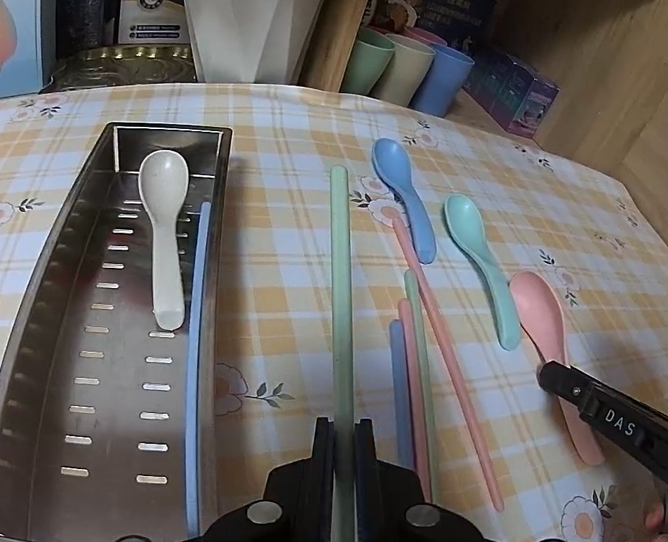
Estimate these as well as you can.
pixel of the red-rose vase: not in the image
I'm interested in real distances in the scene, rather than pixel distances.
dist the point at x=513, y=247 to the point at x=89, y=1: 64.4cm
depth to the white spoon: 24.4cm
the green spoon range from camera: 31.3cm
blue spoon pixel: x=404, y=196
